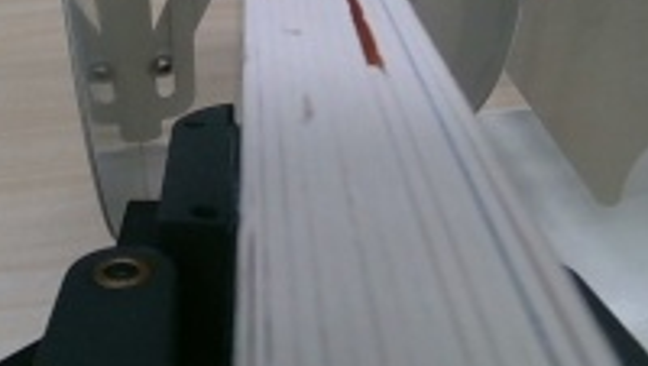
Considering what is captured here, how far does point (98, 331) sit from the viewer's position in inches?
2.80

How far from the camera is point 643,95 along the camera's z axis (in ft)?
0.727

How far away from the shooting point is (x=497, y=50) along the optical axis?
142 mm

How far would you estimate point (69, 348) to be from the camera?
6.8 cm

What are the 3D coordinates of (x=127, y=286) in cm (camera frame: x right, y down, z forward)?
(-2.2, 1.2, 7.9)

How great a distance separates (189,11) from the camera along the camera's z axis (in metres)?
0.234

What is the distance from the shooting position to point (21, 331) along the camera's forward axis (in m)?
0.209

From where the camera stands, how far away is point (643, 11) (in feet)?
0.707

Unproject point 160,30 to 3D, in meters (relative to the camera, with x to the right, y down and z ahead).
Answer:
(-0.057, -0.053, 0.235)

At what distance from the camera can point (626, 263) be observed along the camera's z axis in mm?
256

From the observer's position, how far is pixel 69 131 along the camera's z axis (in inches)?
10.48
